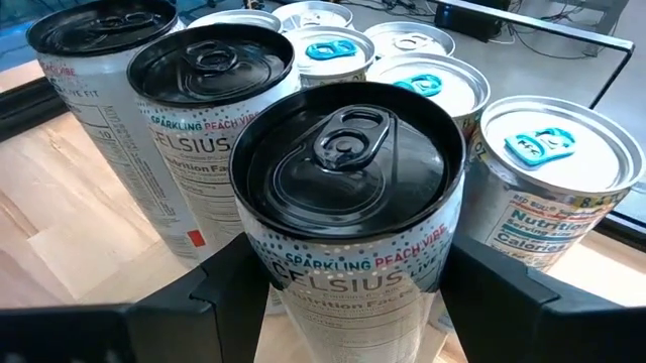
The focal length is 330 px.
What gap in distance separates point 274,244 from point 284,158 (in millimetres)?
22

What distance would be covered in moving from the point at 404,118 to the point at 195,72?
0.232ft

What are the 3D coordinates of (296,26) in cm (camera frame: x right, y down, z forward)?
(-2.1, -10.0, 21.0)

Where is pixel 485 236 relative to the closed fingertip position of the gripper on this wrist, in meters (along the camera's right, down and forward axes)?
(0.051, 0.003, 0.020)

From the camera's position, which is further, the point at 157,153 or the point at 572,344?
the point at 157,153

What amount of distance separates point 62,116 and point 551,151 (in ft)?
1.744

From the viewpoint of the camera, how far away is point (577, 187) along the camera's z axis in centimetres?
9.9

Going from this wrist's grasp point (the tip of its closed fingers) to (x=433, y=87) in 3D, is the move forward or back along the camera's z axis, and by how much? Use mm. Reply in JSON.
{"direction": "forward", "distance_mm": 30}

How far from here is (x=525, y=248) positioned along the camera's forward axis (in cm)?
12.4

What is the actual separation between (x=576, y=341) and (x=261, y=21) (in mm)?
195

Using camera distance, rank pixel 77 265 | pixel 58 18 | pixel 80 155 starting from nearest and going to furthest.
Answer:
pixel 58 18 < pixel 77 265 < pixel 80 155

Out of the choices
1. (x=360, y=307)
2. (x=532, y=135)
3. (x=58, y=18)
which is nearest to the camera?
(x=360, y=307)

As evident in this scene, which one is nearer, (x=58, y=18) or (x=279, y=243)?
(x=279, y=243)

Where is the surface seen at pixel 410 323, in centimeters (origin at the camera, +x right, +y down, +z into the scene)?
(2.3, 4.0, 9.1)

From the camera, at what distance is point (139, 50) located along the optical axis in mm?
114

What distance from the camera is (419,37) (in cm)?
19.8

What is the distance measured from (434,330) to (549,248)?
0.345 feet

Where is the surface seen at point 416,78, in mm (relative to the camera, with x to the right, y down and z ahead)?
(38, -45, 143)

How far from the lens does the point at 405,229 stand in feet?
0.208

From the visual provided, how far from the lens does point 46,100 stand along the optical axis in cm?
42.2

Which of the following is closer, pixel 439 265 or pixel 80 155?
pixel 439 265

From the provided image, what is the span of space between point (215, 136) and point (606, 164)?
12.6cm

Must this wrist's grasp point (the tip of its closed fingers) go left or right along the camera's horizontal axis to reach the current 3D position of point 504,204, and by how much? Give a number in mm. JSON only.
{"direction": "right", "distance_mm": 51}

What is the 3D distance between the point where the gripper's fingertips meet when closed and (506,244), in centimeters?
6.1

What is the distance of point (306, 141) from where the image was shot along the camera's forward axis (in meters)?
0.083

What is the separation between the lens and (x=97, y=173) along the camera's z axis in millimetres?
352

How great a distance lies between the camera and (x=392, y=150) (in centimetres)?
7.9
